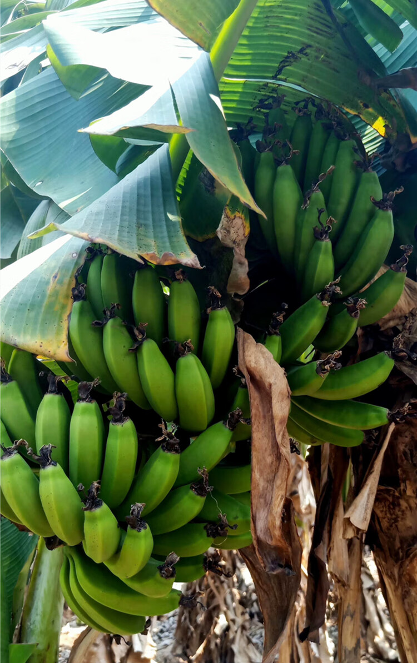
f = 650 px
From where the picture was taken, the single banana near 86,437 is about 76.2 cm away.
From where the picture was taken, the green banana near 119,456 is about 75.8 cm away.
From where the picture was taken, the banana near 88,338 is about 82.2 cm away.
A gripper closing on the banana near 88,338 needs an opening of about 3.9 cm.
